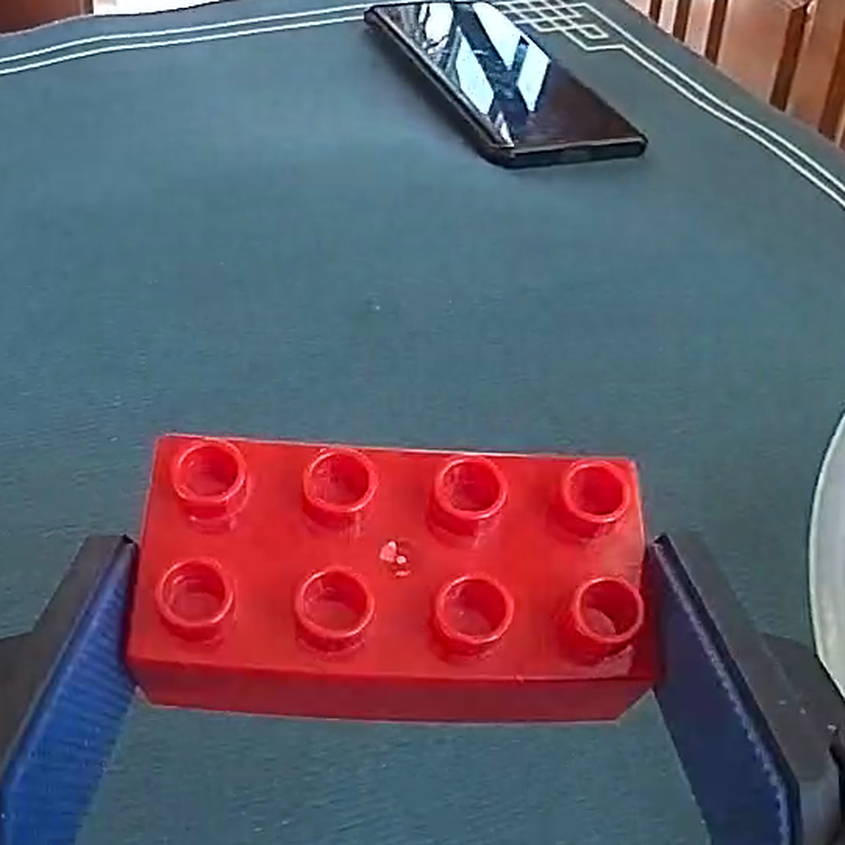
Printing this photo line by line beginning at the top, would the red building brick at (395, 583) start printing earlier than the dark phone?
[A] yes [B] no
Answer: [B]
If a photographer sorted just the red building brick at (395, 583) and the dark phone into near and far layers, would the dark phone go in the background or the foreground?
[A] the background [B] the foreground
Answer: [A]
